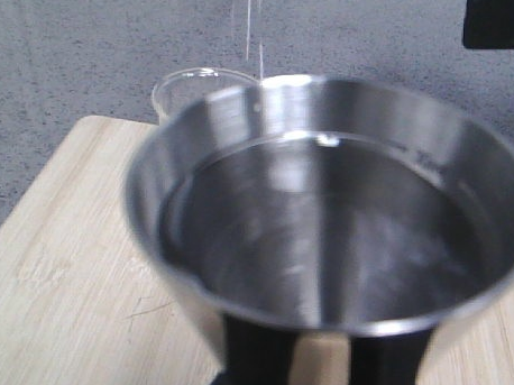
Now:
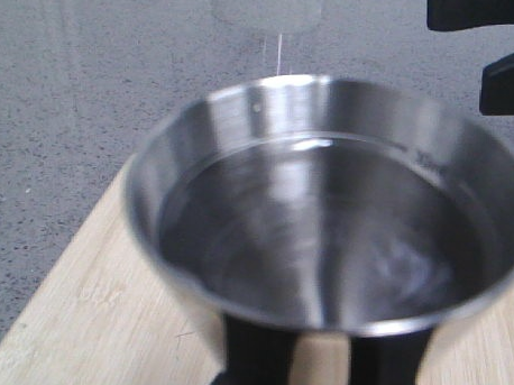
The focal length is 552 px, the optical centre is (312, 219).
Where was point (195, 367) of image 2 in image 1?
[150, 350]
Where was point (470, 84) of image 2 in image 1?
[447, 42]
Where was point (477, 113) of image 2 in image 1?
[455, 73]
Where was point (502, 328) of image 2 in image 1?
hidden
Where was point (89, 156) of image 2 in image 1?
[34, 123]
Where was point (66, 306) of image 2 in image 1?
[3, 288]
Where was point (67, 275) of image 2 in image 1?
[5, 253]
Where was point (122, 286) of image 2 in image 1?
[68, 263]
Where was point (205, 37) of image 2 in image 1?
out of view
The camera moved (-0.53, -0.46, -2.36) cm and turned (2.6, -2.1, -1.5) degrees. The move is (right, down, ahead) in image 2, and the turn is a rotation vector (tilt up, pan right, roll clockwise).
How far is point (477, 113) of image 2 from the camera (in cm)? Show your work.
Same point in image 1: (455, 73)
Lens distortion: small
Without the rotation = (455, 73) rotated by (-2.6, 2.1, 1.5) degrees = (479, 102)
Shift in y = 102 - 113 = -11 px
Pixels from centre = 102 - 219 = -117 px
Depth = (focal length × move down - pixels from centre × move ahead) / shift = (552 × (-0.46) - (-117) × (-2.36)) / (-11) = (-253.92 - 276.12) / (-11) = -530.04 / (-11) = 48.2 cm
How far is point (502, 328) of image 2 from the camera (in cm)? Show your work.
Same point in image 1: hidden, so can't triangulate
Depth ≈ 27.3 cm
